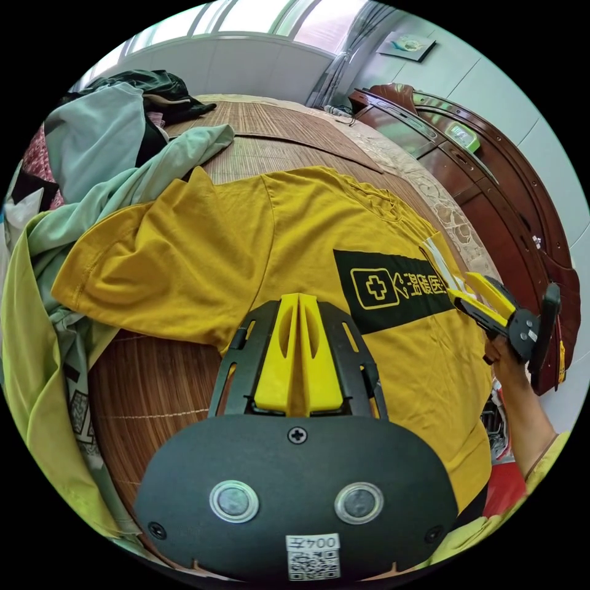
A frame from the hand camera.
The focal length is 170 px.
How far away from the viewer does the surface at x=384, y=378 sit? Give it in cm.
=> Roughly 21.7 cm.
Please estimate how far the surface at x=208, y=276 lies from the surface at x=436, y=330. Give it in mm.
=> Straight line: 428 mm.
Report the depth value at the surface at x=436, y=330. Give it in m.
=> The surface at x=436, y=330 sits about 0.298 m away.
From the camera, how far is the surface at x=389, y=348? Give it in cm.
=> 23.9 cm, roughly.
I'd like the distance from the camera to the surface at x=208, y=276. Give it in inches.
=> Depth: 7.5 in.
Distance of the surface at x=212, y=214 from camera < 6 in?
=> Nope
